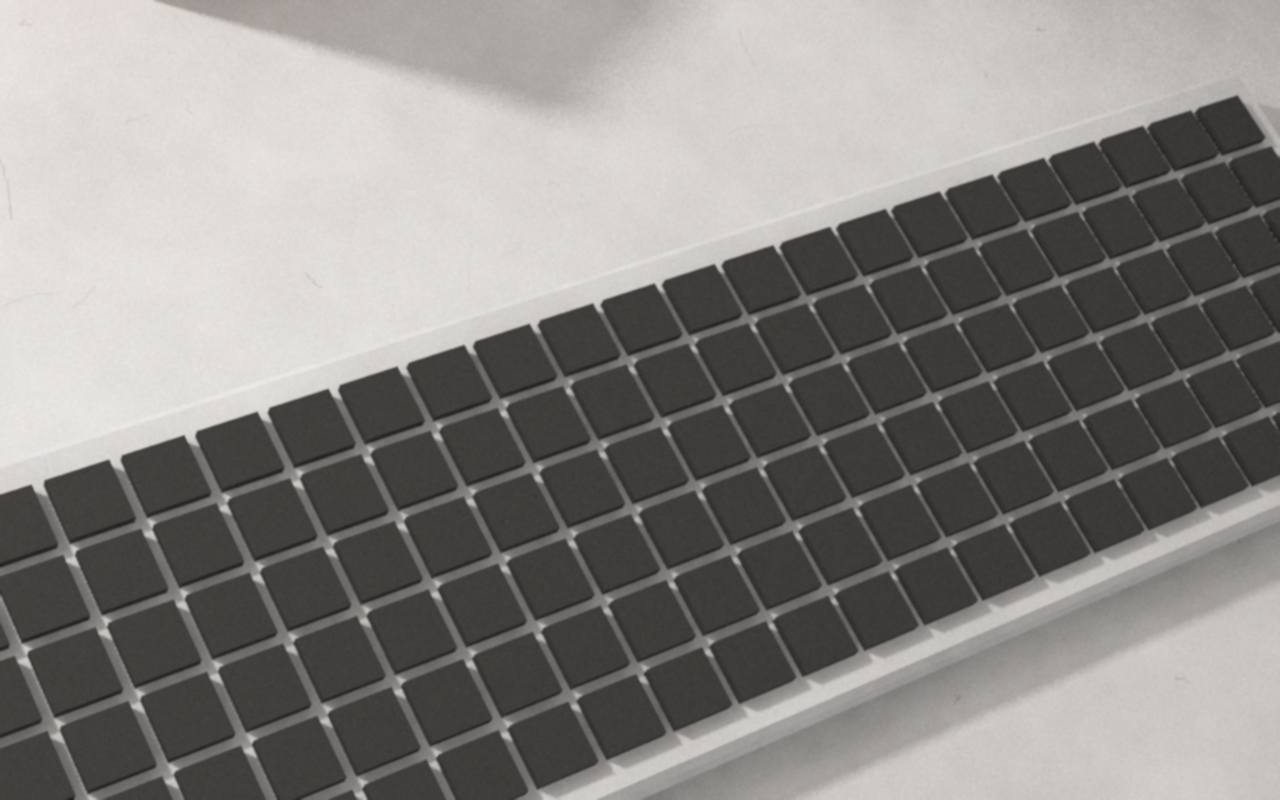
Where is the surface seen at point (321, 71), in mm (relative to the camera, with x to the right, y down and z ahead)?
(-86, -89, 662)

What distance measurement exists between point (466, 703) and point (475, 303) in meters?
0.12

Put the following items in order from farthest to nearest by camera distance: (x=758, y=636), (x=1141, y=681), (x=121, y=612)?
(x=1141, y=681) → (x=758, y=636) → (x=121, y=612)

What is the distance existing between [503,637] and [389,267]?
112 mm

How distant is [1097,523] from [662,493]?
120 mm

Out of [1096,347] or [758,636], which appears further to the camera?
[1096,347]

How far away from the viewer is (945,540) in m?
0.63

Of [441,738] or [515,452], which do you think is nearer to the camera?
[441,738]

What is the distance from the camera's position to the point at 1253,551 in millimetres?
679

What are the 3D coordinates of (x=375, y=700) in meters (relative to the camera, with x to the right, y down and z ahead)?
(-0.061, 0.069, 0.563)

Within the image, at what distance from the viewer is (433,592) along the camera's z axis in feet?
1.92

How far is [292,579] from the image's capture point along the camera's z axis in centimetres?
57.1

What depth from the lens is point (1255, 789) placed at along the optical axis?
64.3cm

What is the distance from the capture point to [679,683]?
1.931 ft

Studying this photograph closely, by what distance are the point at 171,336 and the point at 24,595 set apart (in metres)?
0.09

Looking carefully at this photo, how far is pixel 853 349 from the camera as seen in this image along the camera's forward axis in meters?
0.65

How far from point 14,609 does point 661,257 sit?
0.20m

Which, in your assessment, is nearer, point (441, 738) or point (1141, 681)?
point (441, 738)

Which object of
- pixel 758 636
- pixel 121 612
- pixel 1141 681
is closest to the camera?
pixel 121 612

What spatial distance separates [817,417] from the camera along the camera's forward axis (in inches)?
25.05

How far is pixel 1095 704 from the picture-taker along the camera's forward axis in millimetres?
641

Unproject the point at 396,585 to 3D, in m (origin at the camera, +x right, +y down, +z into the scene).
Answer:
(-0.058, 0.044, 0.579)

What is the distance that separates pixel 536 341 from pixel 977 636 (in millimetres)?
135
